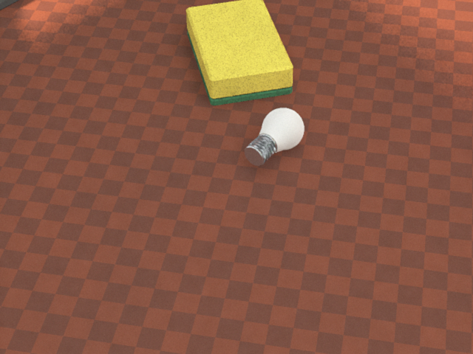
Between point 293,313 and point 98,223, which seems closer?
point 293,313

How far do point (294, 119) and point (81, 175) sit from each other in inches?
6.08

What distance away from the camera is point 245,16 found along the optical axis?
0.736 m

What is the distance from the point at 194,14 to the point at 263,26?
0.058 m

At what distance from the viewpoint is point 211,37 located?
71.5 centimetres

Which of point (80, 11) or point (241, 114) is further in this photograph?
point (80, 11)

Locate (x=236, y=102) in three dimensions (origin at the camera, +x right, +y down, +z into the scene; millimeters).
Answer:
(0, -57, 698)

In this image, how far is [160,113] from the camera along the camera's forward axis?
2.267ft

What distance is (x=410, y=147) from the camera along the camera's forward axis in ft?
2.166

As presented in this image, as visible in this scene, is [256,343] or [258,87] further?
[258,87]

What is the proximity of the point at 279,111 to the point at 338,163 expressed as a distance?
2.19 inches

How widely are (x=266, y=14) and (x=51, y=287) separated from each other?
0.295m

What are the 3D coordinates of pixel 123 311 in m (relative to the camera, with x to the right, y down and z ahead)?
(-0.069, 0.082, 0.557)

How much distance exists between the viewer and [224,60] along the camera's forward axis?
2.275 feet

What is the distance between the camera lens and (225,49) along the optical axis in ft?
2.311

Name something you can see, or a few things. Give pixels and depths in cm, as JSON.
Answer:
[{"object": "bulb", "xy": [276, 136], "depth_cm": 63.7}]

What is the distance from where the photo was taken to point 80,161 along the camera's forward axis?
0.654m

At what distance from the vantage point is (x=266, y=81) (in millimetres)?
691
